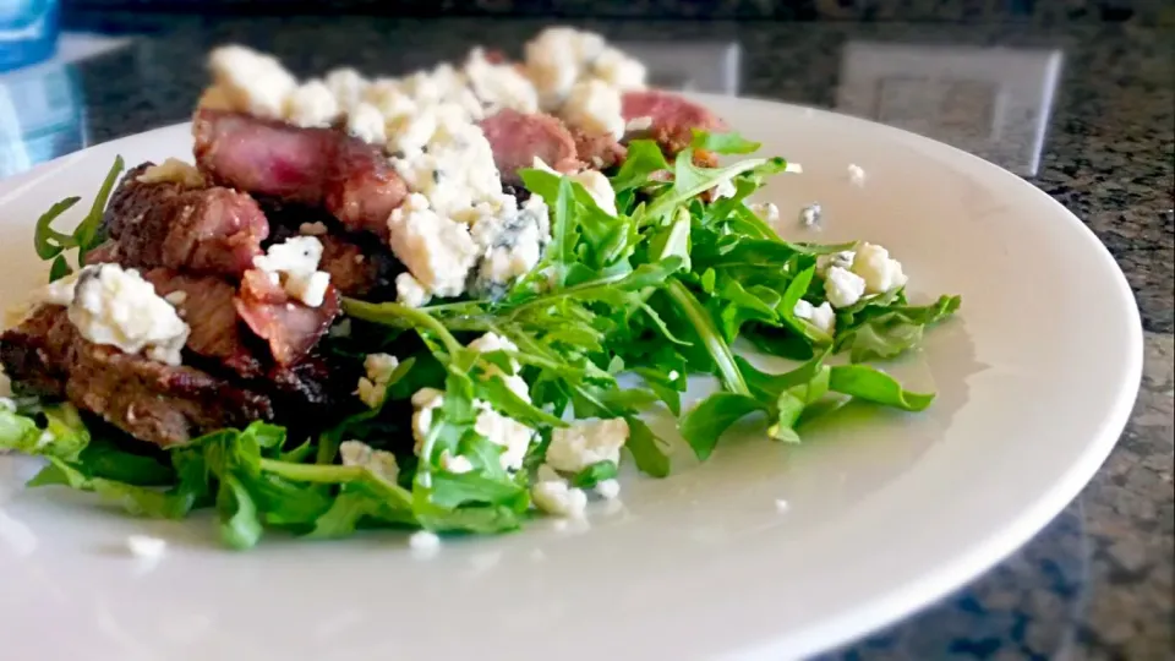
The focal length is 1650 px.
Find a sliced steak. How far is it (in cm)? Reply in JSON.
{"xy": [300, 165], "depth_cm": 37.1}
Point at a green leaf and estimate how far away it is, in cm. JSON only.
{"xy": [891, 328], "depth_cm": 37.8}
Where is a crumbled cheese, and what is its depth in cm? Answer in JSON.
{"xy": [123, 312], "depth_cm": 33.7}
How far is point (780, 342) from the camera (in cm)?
39.1
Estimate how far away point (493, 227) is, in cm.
35.7
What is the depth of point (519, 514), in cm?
32.2
